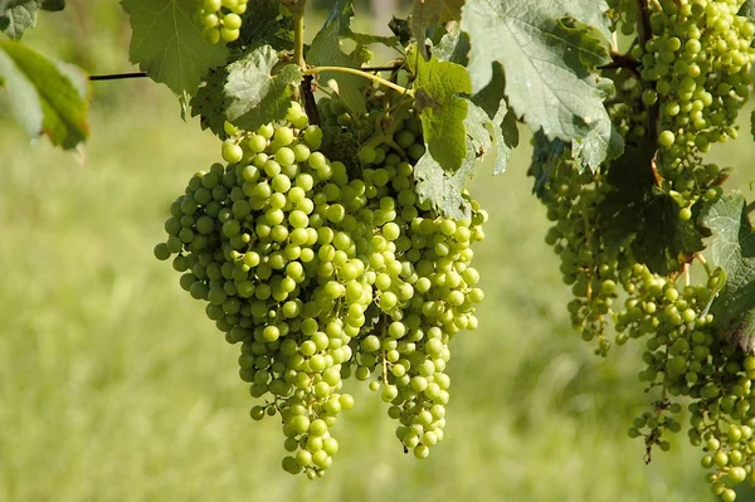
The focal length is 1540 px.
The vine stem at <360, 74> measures 0.1 inches across.
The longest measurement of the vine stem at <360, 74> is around 2.5 inches.
